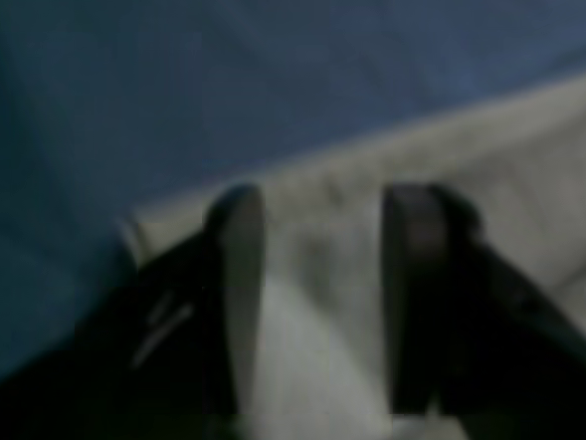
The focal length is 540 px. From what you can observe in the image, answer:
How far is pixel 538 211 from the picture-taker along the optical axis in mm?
215

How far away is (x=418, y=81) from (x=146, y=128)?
0.101 meters

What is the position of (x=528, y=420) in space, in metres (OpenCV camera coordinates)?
(0.034, 0.029, 0.072)

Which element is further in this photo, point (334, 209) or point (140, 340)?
point (334, 209)

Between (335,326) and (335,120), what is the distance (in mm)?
73

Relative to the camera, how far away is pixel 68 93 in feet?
0.573

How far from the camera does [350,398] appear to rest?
18.6 cm

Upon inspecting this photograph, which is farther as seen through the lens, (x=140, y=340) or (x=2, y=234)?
(x=2, y=234)

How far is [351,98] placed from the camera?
200 millimetres

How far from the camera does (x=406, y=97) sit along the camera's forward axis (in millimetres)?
206

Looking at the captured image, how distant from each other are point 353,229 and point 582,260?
0.339 ft

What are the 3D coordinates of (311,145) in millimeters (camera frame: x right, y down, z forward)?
(7, -26, 193)

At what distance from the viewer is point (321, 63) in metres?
0.199

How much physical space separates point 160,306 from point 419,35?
168 millimetres

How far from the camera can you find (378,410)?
18.8 cm

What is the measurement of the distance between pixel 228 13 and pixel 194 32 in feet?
0.045

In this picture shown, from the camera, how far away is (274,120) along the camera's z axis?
19.1 cm

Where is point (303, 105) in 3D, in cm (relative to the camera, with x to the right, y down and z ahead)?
(0.5, -4.0, 19.5)

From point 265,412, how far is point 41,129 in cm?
11.2

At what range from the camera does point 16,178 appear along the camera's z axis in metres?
0.168

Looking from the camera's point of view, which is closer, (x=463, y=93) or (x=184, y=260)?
(x=184, y=260)
